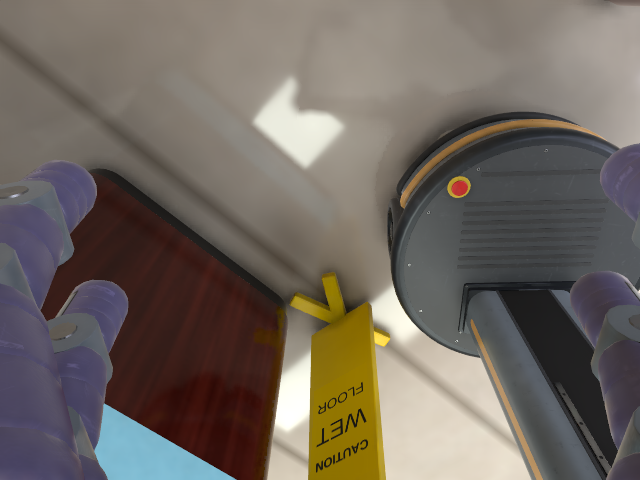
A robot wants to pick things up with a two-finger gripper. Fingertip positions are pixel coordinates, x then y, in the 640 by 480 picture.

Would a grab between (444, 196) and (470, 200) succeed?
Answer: No

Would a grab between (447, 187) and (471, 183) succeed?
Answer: Yes

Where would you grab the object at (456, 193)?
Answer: [[447, 187], [471, 187]]

